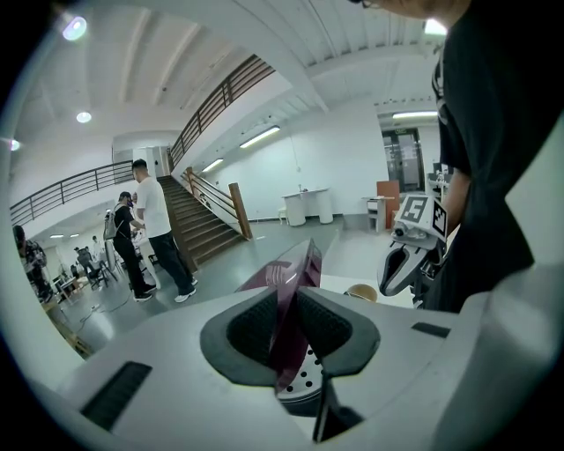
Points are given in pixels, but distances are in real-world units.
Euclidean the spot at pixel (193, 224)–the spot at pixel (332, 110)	4.07 metres
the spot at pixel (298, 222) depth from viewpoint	3.13 metres
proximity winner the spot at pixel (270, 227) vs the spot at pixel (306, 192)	the spot at pixel (306, 192)
